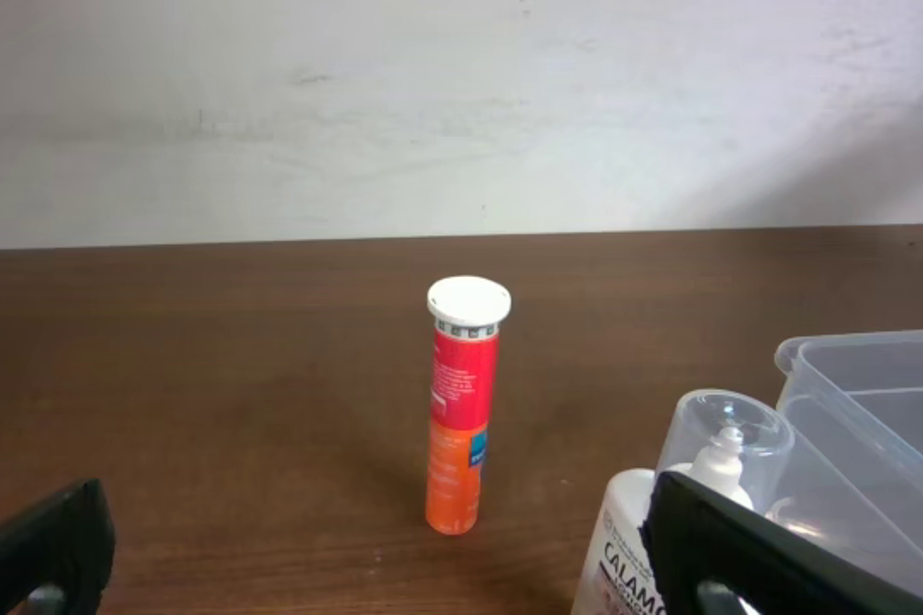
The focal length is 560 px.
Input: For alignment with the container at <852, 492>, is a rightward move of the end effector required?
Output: Yes.
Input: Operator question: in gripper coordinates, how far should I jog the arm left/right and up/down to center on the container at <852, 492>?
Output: Move 20.4cm right and 10.4cm down.
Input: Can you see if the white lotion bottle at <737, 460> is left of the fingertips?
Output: No.
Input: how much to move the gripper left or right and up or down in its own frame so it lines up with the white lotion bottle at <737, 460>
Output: It's 11.1cm right and 4.6cm down.
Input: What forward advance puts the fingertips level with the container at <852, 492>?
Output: It's 10.9cm.
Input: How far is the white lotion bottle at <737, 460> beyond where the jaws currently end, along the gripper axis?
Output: Close to 6.3cm.
